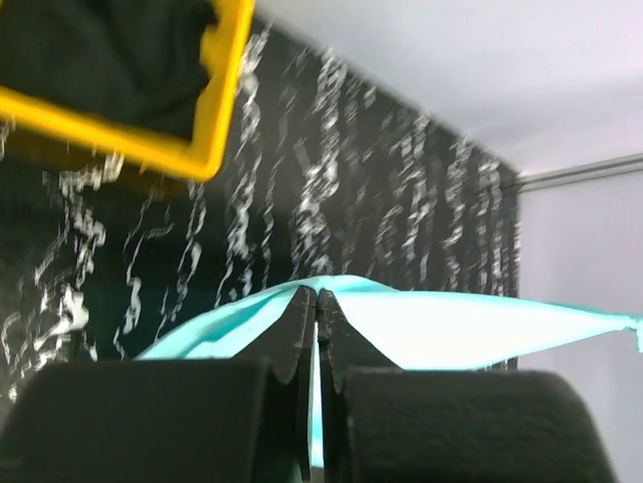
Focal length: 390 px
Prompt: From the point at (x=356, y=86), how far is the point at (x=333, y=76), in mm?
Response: Roughly 48 millimeters

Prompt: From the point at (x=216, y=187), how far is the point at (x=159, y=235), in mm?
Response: Roughly 90 millimeters

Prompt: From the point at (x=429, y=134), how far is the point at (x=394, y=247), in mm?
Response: Roughly 244 millimeters

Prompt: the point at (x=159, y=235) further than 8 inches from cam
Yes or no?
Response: Yes

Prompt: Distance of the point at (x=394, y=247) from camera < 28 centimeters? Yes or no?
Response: No

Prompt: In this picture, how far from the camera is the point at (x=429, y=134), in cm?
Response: Roughly 74.0 centimeters

